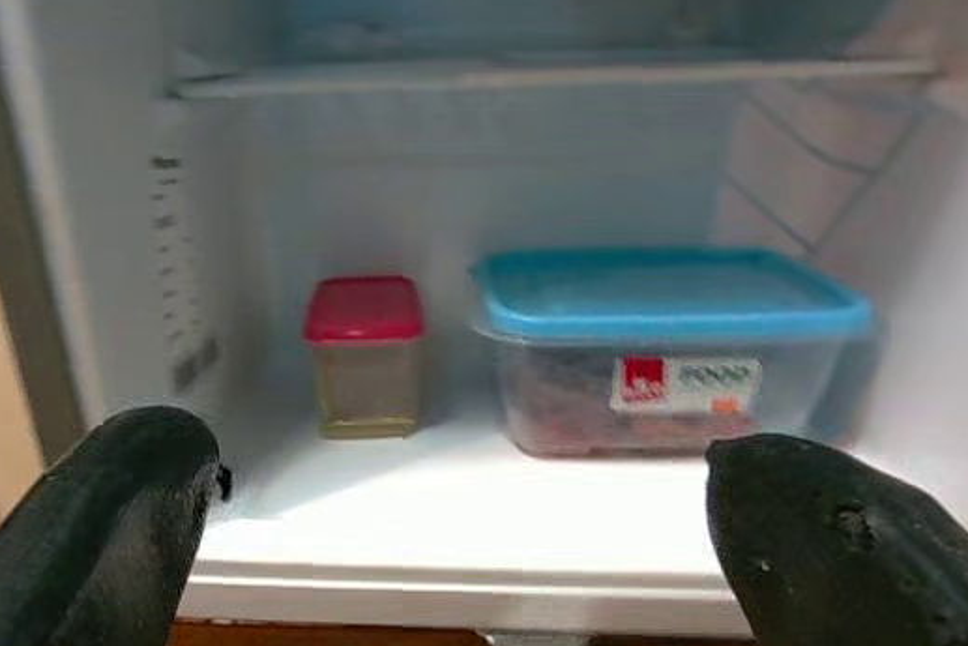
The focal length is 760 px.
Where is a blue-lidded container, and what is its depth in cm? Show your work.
Location: (633, 349)
Edges: (497, 355), (845, 344)
Size in pixels = √((845 - 497)² + (355 - 344)²) = 348 px
Actual size ≈ 16.3 cm
Depth = focal length × actual size / size in pixels = 760 × 16.3 / 348 = 35.6 cm
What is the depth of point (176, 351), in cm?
37.7
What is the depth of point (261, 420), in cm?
44.5
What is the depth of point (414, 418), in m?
0.429
